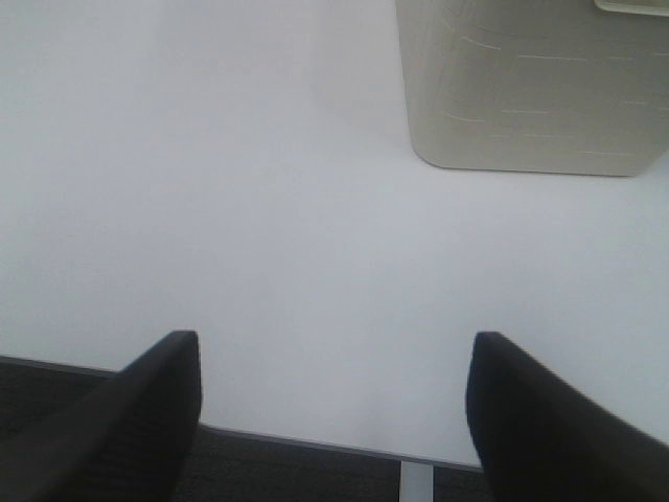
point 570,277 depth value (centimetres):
38.2
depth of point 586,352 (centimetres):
34.5
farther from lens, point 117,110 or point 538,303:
point 117,110
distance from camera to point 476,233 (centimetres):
40.3
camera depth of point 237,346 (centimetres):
33.7
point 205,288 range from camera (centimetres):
36.4
